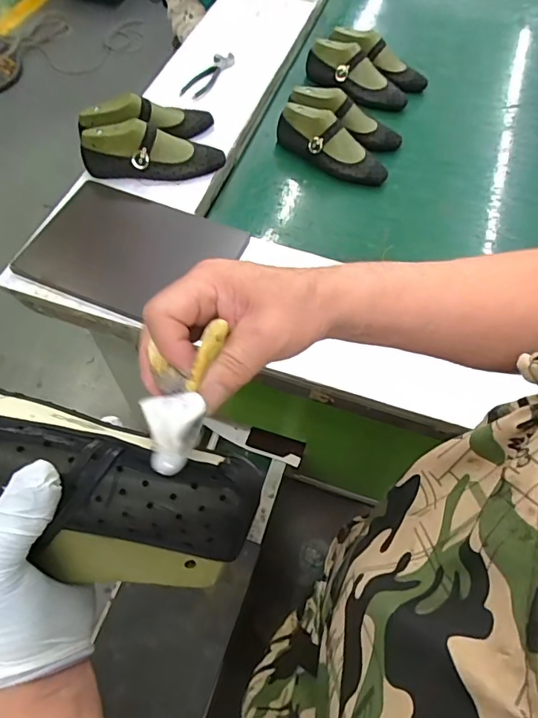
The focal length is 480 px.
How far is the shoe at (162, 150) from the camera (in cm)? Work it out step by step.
Edge pixels: (80, 148), (223, 153)
Actual size across the line of sight ≈ 27.1 cm
Size in the image = √((223 − 80)² + (153 − 148)²) = 143 px
Depth = focal length × actual size ÷ size in the image = 480 × 27.1 ÷ 143 = 91.0 cm
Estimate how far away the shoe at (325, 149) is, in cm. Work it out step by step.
Edge pixels: (280, 114), (387, 177)
Actual size across the line of sight ≈ 25.9 cm
Size in the image = √((387 − 280)² + (177 − 114)²) = 124 px
Depth = focal length × actual size ÷ size in the image = 480 × 25.9 ÷ 124 = 100.3 cm
